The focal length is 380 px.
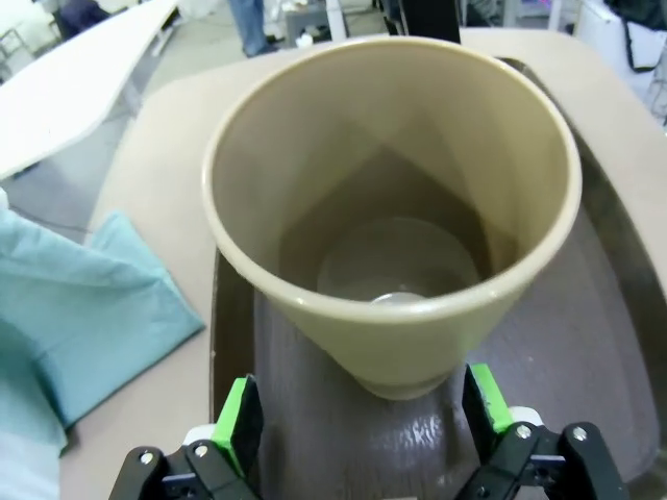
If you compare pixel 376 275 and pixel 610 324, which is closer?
pixel 376 275

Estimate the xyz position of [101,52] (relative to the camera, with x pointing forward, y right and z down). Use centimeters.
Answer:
(62.6, -50.1, -43.9)

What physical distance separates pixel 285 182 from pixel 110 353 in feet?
0.704

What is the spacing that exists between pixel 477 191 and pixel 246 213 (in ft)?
0.254

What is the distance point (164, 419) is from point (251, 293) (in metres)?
0.105

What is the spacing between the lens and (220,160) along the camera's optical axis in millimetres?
87

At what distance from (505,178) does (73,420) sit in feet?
1.008

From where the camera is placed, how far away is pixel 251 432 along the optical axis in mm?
119

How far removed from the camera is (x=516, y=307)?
8.52 inches

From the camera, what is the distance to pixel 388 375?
11.0cm

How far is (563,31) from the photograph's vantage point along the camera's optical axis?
1957 millimetres

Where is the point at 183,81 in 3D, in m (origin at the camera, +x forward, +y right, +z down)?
(0.432, -0.194, -0.226)

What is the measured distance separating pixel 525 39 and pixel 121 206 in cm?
51.0

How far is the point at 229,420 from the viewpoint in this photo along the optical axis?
0.108 meters

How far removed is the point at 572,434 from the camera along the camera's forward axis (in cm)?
8.1

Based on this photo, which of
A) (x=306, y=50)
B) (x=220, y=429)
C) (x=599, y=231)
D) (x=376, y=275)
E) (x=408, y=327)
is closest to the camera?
(x=408, y=327)

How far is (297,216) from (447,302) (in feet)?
0.243

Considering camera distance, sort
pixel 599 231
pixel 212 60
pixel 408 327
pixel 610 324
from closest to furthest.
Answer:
pixel 408 327 < pixel 610 324 < pixel 599 231 < pixel 212 60

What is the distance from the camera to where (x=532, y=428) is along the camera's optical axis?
8.9 cm

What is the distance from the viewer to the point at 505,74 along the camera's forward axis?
0.084 m

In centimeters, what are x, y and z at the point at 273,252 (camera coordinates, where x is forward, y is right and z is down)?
(11.5, -1.8, -0.1)

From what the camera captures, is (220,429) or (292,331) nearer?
(220,429)
